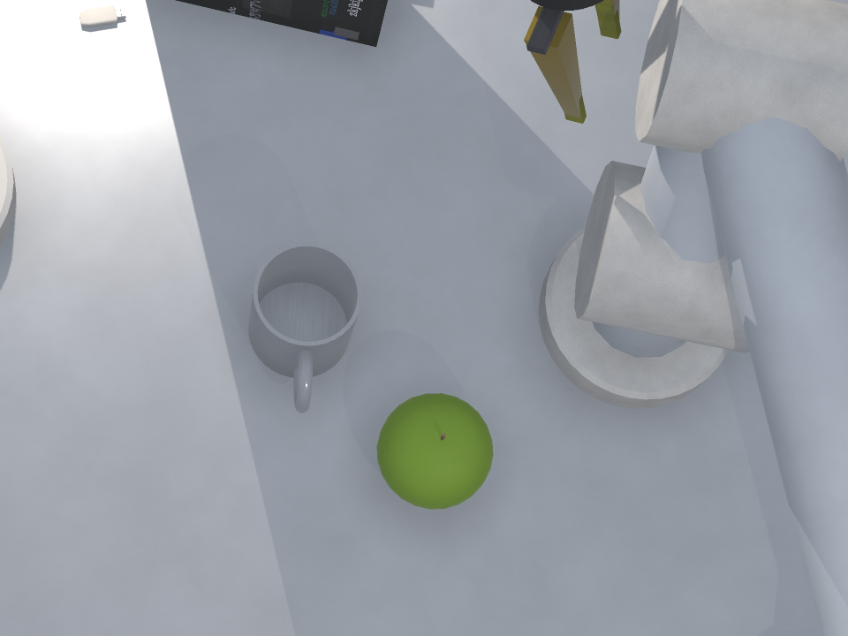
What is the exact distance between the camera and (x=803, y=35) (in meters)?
1.144

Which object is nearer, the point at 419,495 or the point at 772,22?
the point at 772,22

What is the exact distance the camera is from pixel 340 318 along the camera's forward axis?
55.00 inches

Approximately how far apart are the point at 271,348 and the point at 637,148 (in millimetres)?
337

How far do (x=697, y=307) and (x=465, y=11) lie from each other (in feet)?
1.171

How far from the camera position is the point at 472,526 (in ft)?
4.489

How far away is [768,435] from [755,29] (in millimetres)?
381

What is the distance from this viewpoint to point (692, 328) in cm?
127.3

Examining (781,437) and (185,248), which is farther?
(185,248)

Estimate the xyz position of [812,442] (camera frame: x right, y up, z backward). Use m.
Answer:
(0.231, -0.074, -1.144)

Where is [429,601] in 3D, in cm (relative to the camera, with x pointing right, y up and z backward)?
(0.4, -19.9, -134.9)

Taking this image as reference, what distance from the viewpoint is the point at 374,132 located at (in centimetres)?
144.7

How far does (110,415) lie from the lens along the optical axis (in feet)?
4.457

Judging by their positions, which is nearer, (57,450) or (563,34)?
(563,34)

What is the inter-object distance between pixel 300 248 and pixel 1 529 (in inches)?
11.15

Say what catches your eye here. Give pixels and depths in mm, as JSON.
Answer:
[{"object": "plug", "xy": [101, 16], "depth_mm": 1440}]

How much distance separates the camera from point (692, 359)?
1389 mm

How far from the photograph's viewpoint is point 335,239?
1.418 meters
